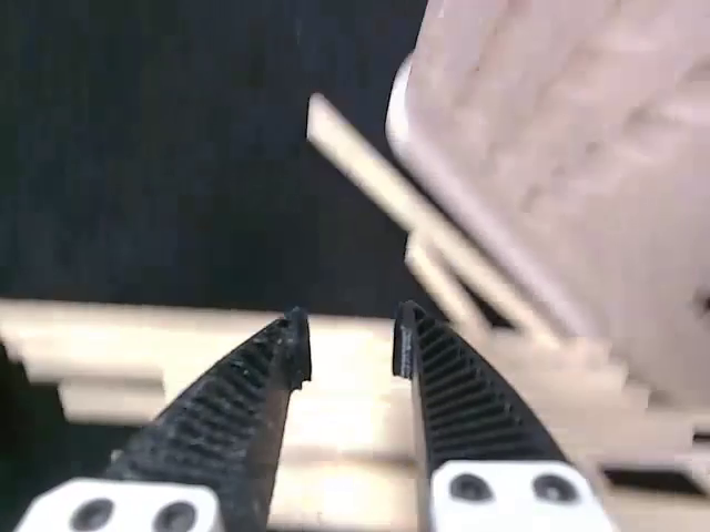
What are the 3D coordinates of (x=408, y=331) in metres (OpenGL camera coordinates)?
(0.014, -0.018, -0.120)

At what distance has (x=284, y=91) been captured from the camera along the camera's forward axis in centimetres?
17.0

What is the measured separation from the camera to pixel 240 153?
0.167m

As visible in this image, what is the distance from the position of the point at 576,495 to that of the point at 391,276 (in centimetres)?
9.6

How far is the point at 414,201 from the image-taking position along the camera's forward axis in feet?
0.553

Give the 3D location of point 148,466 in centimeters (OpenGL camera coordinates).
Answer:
(-3.3, -3.5, -8.4)

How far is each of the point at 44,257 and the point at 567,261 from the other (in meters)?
0.167

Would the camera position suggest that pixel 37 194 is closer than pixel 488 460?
No

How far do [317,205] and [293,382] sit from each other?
0.214 ft

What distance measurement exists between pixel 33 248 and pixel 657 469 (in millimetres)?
209

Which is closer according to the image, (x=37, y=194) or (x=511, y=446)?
(x=511, y=446)

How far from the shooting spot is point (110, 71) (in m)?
0.167

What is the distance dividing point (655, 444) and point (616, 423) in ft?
0.050

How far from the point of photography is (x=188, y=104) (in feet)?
0.548

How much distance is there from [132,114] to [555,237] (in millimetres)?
145

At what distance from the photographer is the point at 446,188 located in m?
0.169

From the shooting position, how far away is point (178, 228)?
0.531 feet

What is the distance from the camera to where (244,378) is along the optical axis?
4.13 inches

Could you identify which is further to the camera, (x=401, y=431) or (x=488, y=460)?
(x=401, y=431)

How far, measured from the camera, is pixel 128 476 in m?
0.082

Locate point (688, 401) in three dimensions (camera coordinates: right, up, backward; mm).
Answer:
(109, -46, -162)
